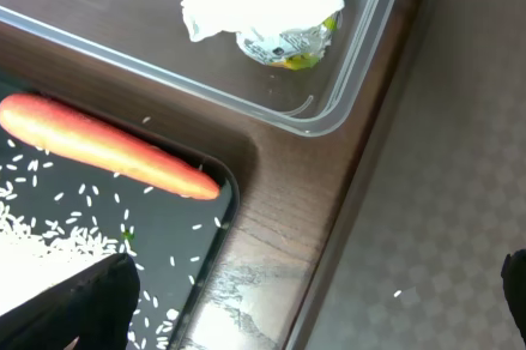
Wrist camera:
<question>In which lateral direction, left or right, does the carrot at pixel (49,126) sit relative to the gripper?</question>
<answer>Left.</answer>
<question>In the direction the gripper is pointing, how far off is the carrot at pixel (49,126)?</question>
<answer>About 13.7 cm.</answer>
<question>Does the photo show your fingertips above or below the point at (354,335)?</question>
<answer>Above.</answer>
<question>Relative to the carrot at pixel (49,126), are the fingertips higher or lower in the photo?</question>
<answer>Lower.</answer>
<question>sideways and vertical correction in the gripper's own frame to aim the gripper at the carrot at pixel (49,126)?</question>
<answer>Left 16.2 cm and down 2.4 cm.</answer>
